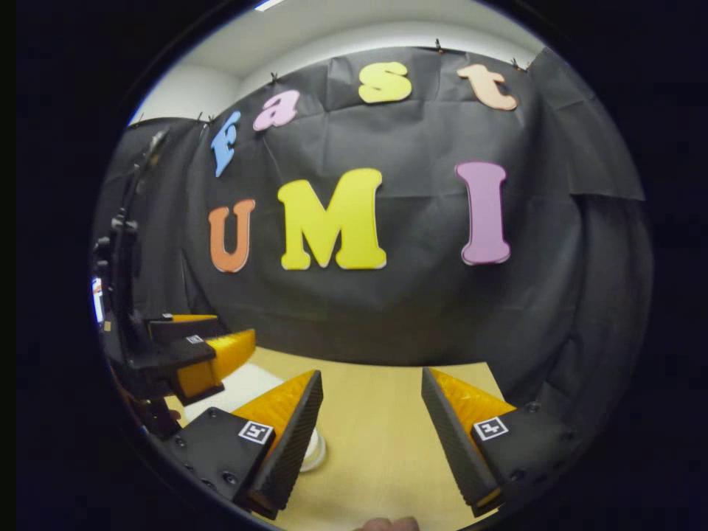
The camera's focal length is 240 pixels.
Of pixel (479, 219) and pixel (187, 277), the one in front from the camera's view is pixel (479, 219).
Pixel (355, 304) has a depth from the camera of 72.3 centimetres.
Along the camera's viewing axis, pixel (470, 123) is 57.4 centimetres out.
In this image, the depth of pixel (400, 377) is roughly 65.5 centimetres.
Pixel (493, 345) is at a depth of 63.4 centimetres.
